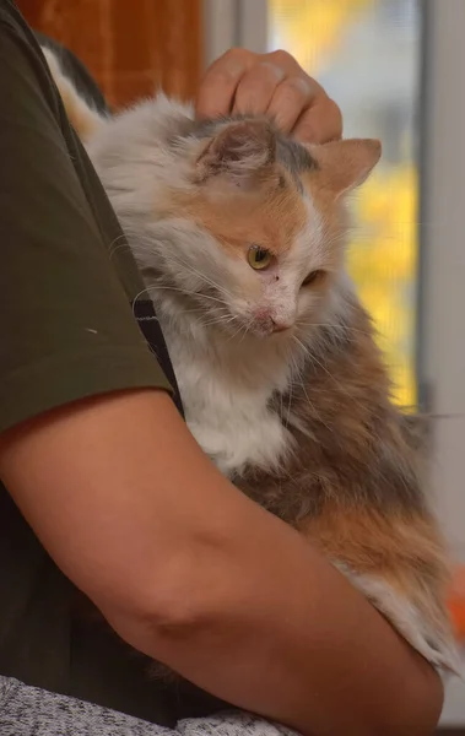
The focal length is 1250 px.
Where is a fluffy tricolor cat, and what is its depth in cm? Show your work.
Location: (276, 340)
Opposite edges: (46, 50), (443, 669)
Apparent size = √((443 − 46)² + (669 − 50)²) = 735 px
Physical size ≈ 43.0 cm
Distance from the camera = focal length × physical size ÷ apparent size = 1250 × 43.0 ÷ 735 = 73.1 cm
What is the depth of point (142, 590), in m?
0.520
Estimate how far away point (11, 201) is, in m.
0.523
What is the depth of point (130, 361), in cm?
52.7
